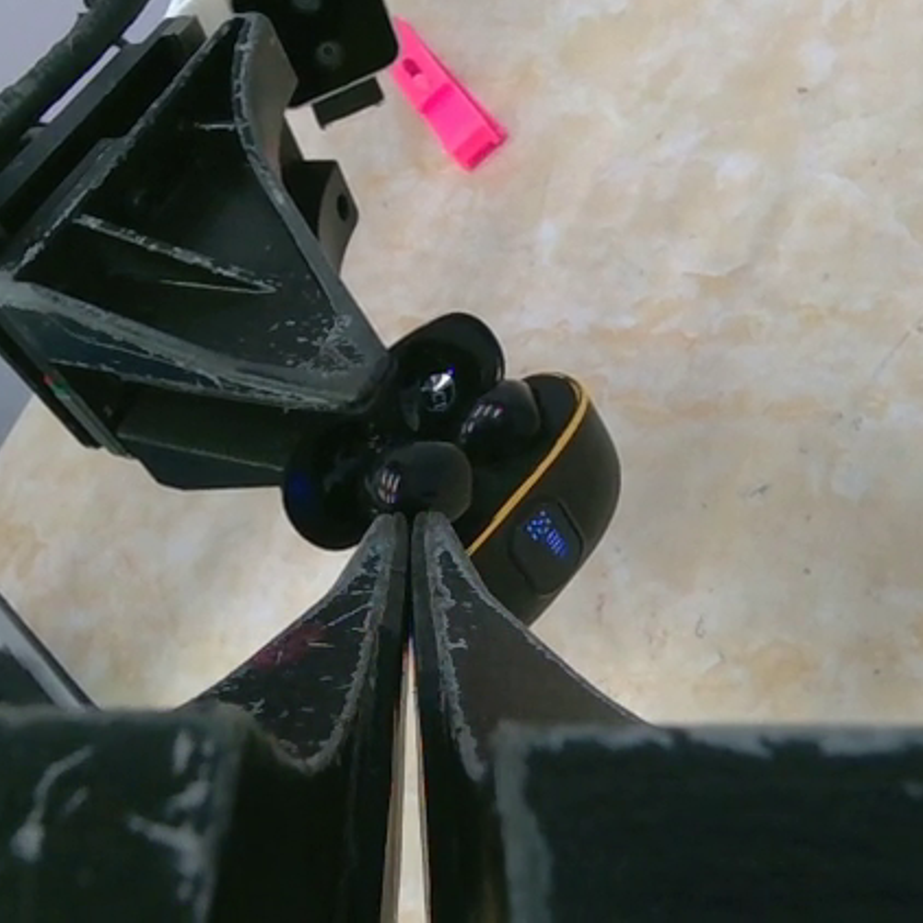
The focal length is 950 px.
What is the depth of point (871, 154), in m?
0.362
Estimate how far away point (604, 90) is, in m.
0.464
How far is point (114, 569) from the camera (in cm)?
53.0
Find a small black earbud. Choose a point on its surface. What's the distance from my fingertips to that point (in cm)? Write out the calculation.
Where the fingertips would meet: at (412, 535), depth ≈ 14.9 cm
Small black earbud: at (421, 475), depth ≈ 15.8 cm
Ahead = object depth - fingertip depth = 15.8 - 14.9 = 0.9 cm
Right of the fingertips ≈ 0.1 cm
Down from the fingertips ≈ -0.9 cm
Straight-line distance = √(ahead² + right² + down²) = √(0.9² + 0.1² + (-0.9)²) = 1.3 cm
